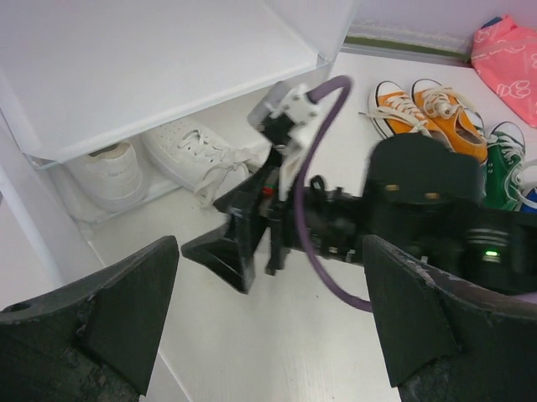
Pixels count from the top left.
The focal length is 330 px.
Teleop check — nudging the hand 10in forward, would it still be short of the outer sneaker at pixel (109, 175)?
No.
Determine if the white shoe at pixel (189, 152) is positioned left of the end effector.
Yes.
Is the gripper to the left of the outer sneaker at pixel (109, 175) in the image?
No.
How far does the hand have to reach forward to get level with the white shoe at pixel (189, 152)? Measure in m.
Roughly 0.253m.
